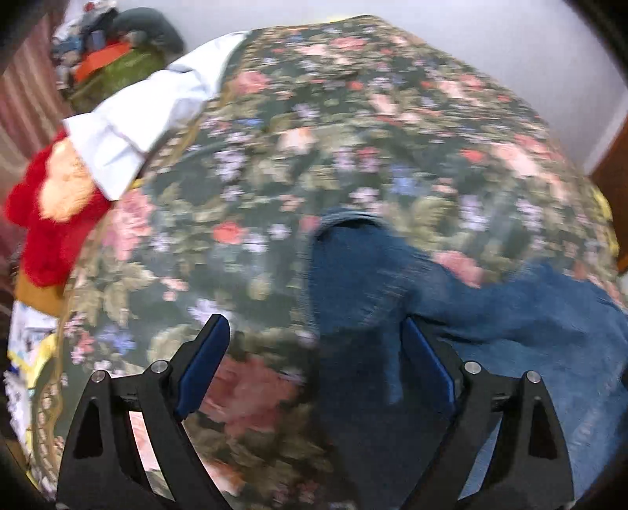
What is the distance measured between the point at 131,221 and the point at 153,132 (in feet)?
0.587

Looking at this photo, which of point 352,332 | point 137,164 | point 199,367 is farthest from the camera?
point 137,164

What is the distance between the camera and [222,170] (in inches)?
6.80

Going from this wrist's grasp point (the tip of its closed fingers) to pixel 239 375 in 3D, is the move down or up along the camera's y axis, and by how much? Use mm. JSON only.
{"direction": "down", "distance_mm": 47}

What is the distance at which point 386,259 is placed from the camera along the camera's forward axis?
11.0cm

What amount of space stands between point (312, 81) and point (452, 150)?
21.2cm

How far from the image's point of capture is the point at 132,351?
116 millimetres

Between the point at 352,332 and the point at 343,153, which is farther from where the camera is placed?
the point at 343,153

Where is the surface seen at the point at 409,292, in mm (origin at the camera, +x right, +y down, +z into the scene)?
(43, 18, 101)

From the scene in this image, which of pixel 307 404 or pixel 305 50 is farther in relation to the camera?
pixel 305 50

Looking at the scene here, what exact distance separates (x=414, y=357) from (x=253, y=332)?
0.106 m

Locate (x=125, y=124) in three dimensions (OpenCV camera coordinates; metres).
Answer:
(-0.270, -0.182, 0.227)

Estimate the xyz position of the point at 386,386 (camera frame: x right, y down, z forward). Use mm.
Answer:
(33, 62, 95)

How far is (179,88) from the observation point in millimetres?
275

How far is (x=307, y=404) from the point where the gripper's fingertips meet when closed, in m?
0.067

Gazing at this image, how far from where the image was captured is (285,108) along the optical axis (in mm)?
242

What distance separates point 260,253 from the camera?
16.8 cm

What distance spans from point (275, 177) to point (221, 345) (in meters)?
0.130

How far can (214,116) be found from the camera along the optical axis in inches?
9.18

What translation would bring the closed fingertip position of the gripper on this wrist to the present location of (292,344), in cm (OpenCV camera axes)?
(-1.5, 2.7, 2.4)

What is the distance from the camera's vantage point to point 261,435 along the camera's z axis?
12.3cm

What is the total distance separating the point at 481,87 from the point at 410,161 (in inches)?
15.57

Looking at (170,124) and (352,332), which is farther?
(170,124)

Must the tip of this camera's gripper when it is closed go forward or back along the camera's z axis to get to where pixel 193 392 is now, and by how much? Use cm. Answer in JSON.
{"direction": "back", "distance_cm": 6.4}

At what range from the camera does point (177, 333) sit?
0.136m

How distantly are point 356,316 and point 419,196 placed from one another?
0.106 meters

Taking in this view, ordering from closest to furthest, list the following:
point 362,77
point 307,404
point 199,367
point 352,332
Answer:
point 199,367, point 352,332, point 307,404, point 362,77
